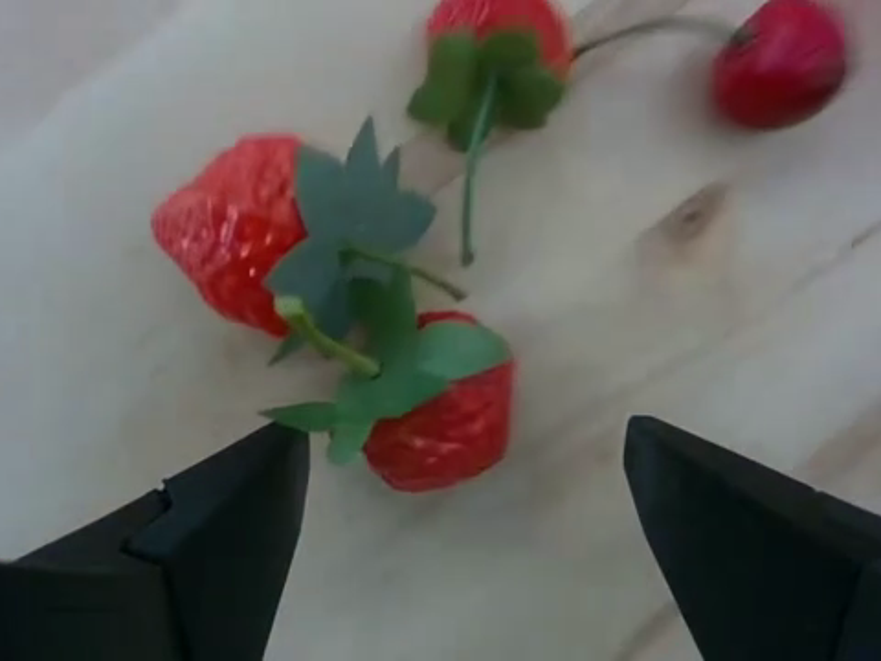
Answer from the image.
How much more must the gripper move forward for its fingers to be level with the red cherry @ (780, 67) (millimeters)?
19 millimeters.

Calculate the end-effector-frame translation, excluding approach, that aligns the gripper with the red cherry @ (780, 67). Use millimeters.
Right by 55 millimeters / up by 65 millimeters.

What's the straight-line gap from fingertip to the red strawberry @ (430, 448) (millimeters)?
15 millimeters.

